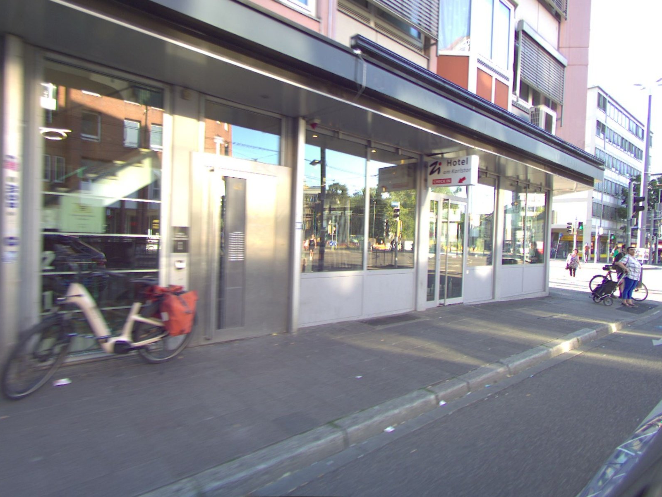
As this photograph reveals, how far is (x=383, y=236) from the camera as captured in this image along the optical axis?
8270mm

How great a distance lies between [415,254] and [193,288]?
16.4 ft

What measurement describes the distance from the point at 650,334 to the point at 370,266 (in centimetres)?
511

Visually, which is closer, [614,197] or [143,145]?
[143,145]

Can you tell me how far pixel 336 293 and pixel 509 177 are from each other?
6.42 metres

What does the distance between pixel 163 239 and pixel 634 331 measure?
27.9 feet

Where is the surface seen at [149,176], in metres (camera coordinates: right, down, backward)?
(-2.14, -0.82, -4.69)

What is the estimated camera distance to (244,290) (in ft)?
17.6

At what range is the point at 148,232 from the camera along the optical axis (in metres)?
4.49

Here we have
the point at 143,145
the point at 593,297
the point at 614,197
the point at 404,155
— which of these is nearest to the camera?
the point at 143,145

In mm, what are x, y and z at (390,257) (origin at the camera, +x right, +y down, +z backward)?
(1169, 174, -8322)

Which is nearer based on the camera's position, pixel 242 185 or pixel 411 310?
pixel 242 185

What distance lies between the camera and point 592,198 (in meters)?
50.0

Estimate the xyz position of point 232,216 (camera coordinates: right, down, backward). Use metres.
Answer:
(-1.26, -0.39, -5.15)

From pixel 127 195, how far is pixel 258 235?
1714 mm

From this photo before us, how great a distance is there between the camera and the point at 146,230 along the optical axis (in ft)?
14.6

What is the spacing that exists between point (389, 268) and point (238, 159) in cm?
357

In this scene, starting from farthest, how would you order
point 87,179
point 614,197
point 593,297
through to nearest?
point 614,197
point 593,297
point 87,179

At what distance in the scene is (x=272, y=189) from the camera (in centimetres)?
555

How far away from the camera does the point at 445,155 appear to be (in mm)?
7825

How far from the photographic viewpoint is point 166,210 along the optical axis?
182 inches

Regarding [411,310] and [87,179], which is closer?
[87,179]

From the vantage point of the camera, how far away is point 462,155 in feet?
24.9
